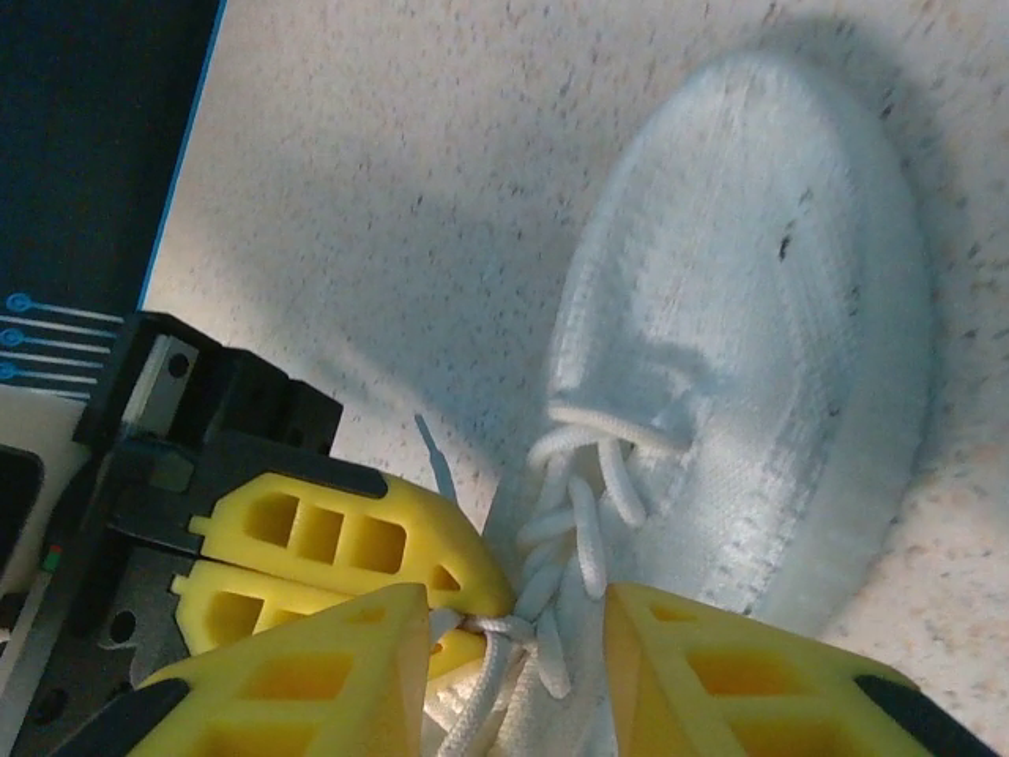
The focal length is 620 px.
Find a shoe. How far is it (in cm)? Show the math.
Pixel: (737, 385)
Endpoints: (548, 374), (903, 489)
Apparent size = √((903 − 548)² + (489 − 374)²) = 373 px
True size ≈ 8.2 cm
Distance from the camera = focal length × true size ÷ apparent size = 620 × 8.2 ÷ 373 = 13.6 cm
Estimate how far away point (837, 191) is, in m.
0.128
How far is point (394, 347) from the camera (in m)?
0.280
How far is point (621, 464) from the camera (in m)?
0.143
